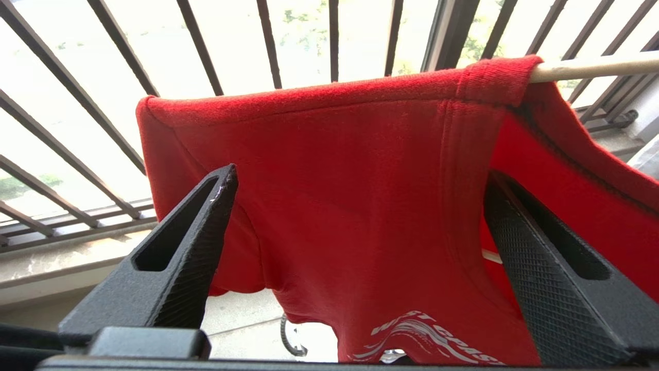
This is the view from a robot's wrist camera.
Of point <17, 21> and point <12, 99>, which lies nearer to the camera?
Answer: point <17, 21>
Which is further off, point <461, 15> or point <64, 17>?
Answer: point <461, 15>
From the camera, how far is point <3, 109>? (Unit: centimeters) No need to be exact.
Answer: 71 cm
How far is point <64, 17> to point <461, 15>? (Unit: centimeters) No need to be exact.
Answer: 78 cm
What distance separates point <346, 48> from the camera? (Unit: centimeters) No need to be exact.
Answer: 76 cm
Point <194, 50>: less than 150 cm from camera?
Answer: yes
